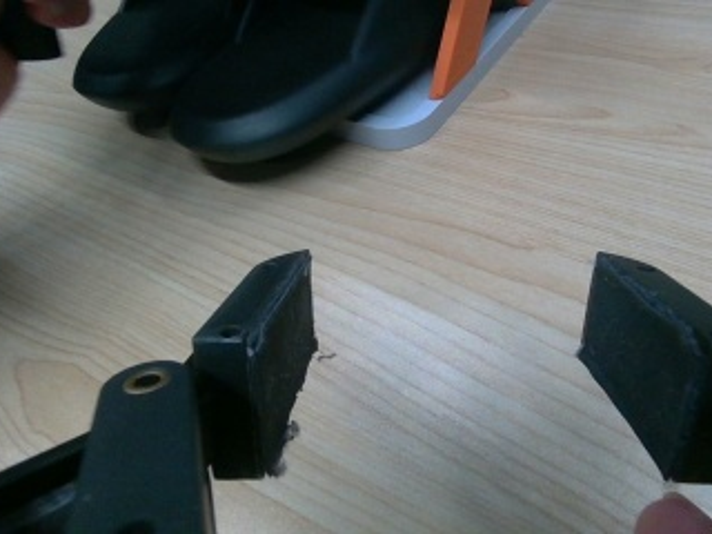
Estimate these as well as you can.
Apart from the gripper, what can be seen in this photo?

Black shoes, a grey base with an orange part, fingertips, and a pale flat surface

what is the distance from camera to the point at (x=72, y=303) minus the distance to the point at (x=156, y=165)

-5.3 centimeters

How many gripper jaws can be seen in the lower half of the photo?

There are two gripper jaws.

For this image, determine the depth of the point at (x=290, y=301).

9.0 centimeters

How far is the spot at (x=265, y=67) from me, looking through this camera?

22.7 centimeters

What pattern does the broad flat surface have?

Light wood grain with streaky lines

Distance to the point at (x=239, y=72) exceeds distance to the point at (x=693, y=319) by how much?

16.6 centimeters

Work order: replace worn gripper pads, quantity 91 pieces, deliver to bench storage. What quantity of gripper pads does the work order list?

The work order lists 91 pieces.

